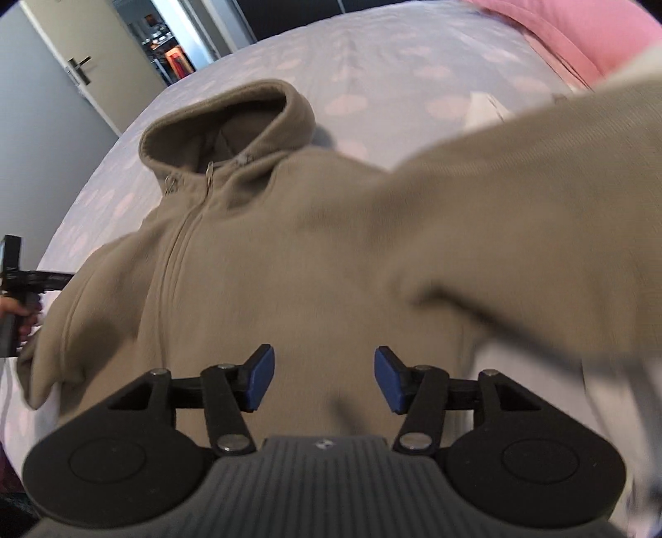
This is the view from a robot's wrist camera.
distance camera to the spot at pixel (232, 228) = 13.2 inches
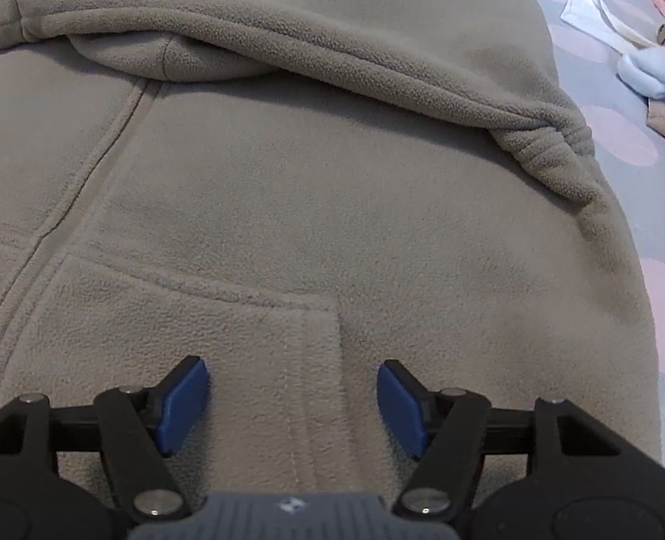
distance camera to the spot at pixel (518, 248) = 7.9 inches
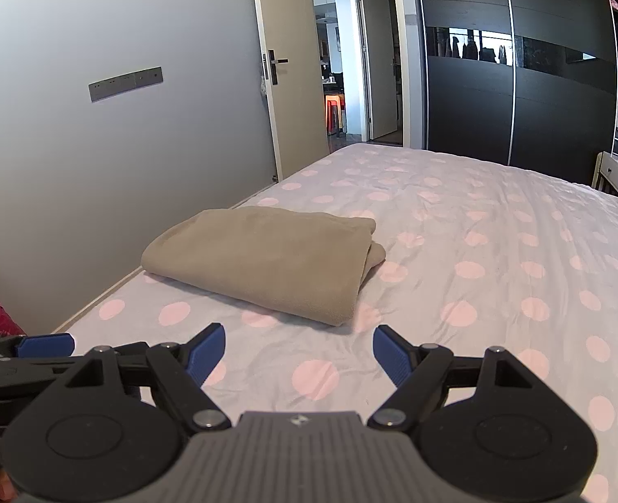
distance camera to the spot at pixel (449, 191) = 39.2 inches
